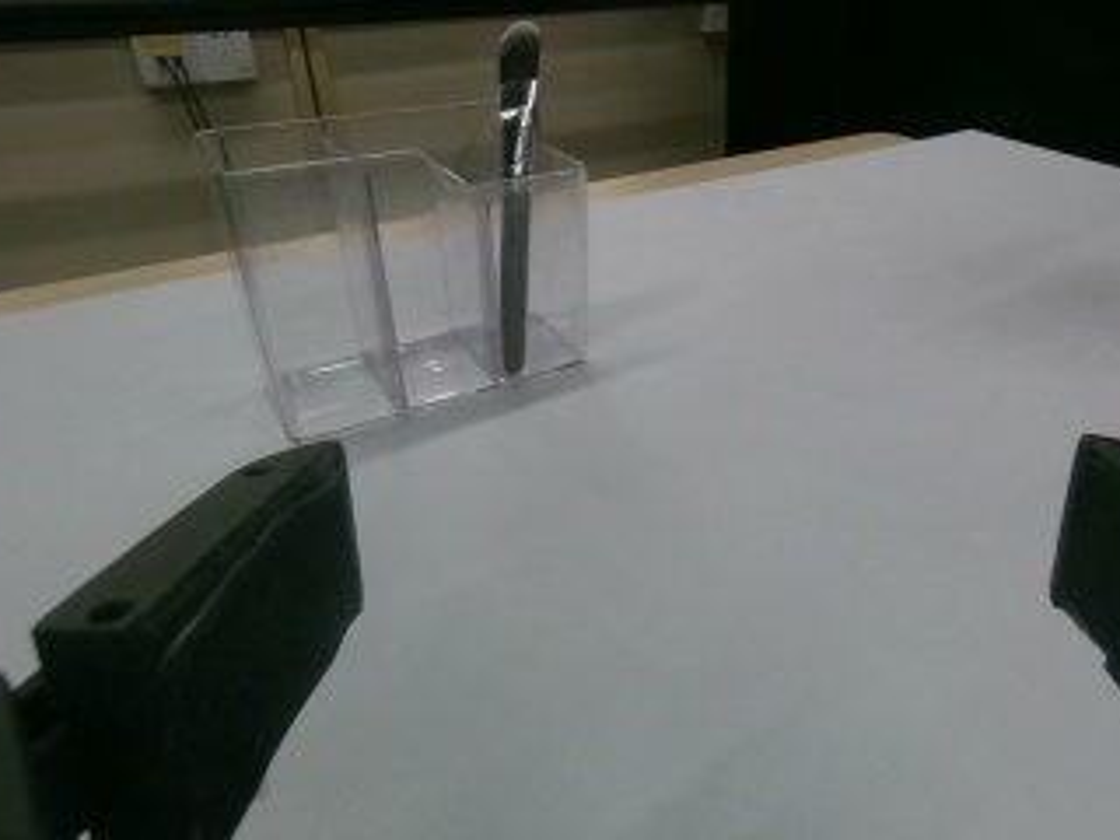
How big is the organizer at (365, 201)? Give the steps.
Real size ≈ 12.3 cm
Edges: (248, 289), (584, 191)
Size in the image = √((584 − 248)² + (289 − 191)²) = 350 px
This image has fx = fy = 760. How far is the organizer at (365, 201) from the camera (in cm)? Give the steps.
Distance = focal length × real size / size in the image = 760 × 12.3 / 350 = 26.7 cm
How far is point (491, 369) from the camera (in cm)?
30.5
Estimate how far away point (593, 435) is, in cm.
28.7
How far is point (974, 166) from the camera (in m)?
0.599
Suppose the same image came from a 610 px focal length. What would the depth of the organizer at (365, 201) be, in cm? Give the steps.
Distance = focal length × real size / size in the image = 610 × 12.3 / 350 = 21.4 cm
